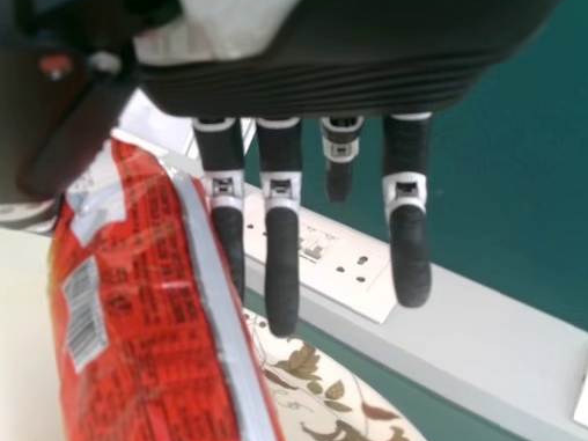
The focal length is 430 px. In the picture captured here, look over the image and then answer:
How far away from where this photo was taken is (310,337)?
363mm

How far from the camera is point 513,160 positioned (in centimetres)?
40.6

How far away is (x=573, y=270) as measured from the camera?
361 mm

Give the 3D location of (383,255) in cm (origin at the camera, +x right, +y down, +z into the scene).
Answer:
(8.8, 3.4, 42.0)

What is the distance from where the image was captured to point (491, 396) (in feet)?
1.007

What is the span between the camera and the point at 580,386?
0.299 m

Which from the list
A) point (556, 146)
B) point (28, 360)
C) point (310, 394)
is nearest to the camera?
point (28, 360)

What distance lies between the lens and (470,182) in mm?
419

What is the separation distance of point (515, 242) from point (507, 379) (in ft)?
0.452

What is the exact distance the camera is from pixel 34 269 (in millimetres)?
216

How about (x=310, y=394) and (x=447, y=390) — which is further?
(x=447, y=390)

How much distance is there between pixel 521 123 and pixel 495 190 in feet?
0.257

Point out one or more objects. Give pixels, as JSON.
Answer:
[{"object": "packet", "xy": [156, 358]}]

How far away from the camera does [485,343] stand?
0.344 meters

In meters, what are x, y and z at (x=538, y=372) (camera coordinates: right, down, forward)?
(0.203, 0.126, 0.316)

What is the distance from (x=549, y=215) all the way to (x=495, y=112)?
12.1cm

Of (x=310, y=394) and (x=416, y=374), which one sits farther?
(x=416, y=374)

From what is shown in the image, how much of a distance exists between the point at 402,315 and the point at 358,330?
1.65 inches
